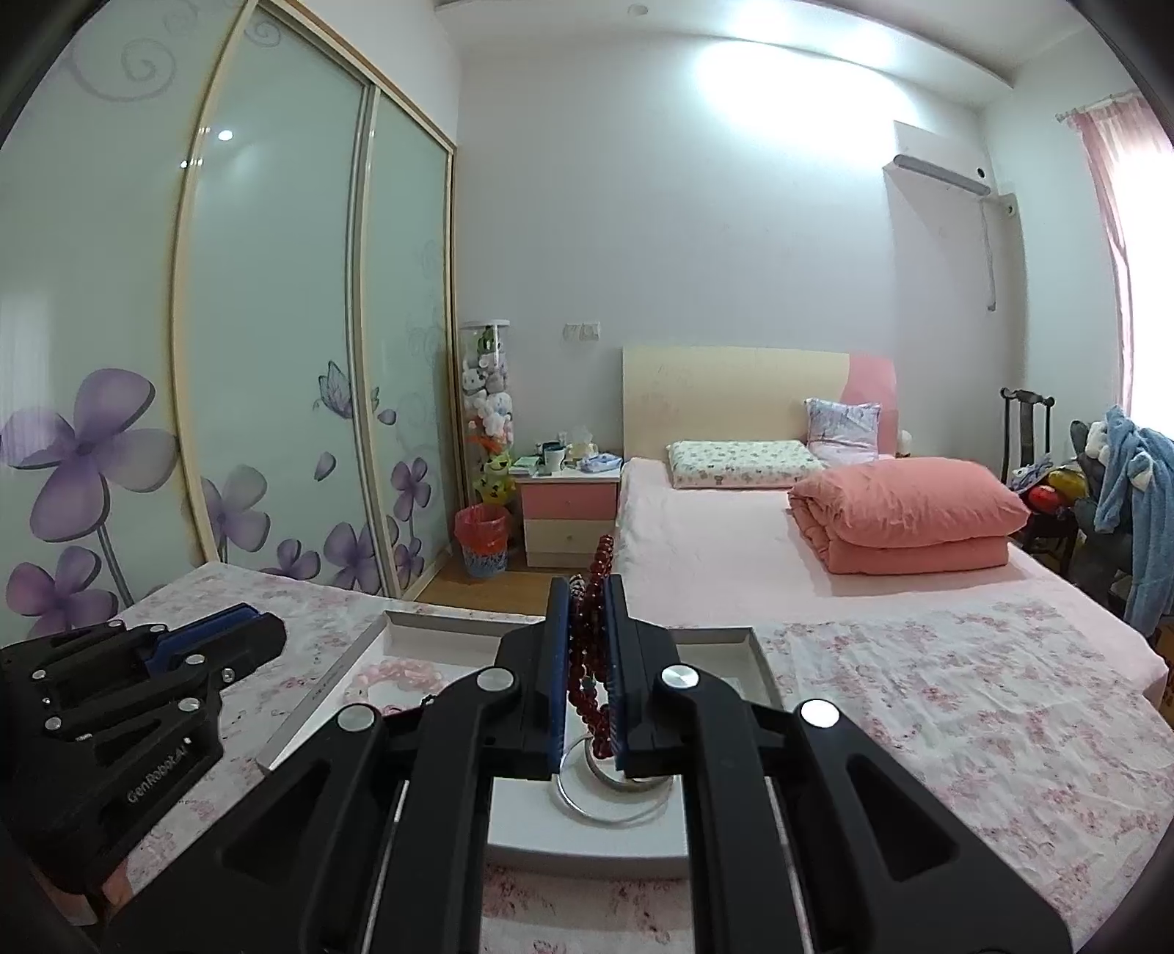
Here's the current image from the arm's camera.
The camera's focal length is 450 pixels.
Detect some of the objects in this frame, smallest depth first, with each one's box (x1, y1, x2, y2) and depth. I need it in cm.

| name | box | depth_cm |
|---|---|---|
| white tray | [258, 608, 780, 878] | 20.0 |
| folded pink quilt | [790, 458, 1029, 575] | 94.4 |
| white pillow | [668, 440, 824, 489] | 178.7 |
| white pillow | [804, 398, 881, 466] | 191.8 |
| red trash can | [454, 503, 510, 578] | 199.1 |
| pink nightstand | [514, 468, 620, 568] | 203.4 |

